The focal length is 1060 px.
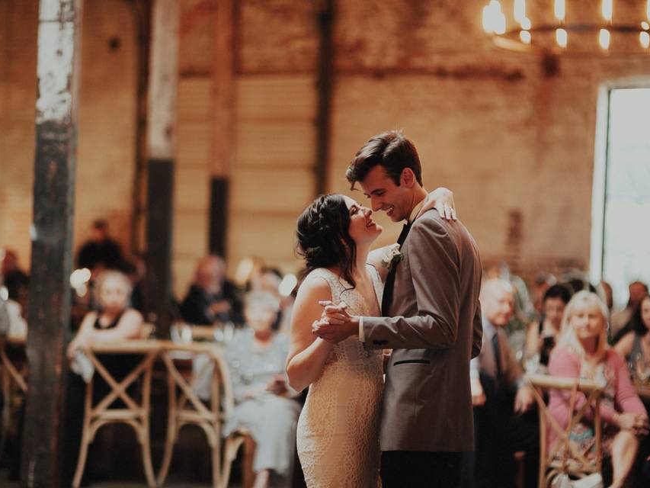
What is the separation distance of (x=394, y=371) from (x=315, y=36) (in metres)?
9.96

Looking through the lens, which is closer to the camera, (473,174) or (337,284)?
(337,284)

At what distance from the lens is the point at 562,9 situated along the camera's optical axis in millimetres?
5243

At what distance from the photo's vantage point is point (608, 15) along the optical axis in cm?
529

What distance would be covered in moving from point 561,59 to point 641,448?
7151 mm

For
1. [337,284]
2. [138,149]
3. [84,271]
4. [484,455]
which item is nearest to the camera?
[337,284]

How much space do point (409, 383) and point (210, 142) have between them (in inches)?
394

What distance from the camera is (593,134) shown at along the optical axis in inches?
454

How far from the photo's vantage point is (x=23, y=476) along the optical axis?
5.78m

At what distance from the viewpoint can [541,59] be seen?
11.6 meters

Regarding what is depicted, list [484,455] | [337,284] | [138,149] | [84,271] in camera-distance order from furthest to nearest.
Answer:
[138,149] > [84,271] > [484,455] > [337,284]

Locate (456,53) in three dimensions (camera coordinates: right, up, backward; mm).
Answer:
(1496, 2157, -12028)

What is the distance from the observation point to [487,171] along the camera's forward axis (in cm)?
1190

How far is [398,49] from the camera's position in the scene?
40.3 feet

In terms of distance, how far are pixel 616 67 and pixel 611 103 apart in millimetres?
425

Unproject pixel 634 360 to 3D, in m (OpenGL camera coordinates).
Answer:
(1.75, -0.66, -5.98)

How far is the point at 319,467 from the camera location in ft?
10.5

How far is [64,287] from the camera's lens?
5761 millimetres

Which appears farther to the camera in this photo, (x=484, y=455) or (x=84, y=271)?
(x=84, y=271)

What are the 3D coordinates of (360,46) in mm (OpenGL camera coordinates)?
(410, 2313, -12418)

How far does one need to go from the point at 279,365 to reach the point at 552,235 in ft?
20.6

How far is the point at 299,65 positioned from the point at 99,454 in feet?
21.5

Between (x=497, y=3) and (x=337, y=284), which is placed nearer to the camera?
(x=337, y=284)
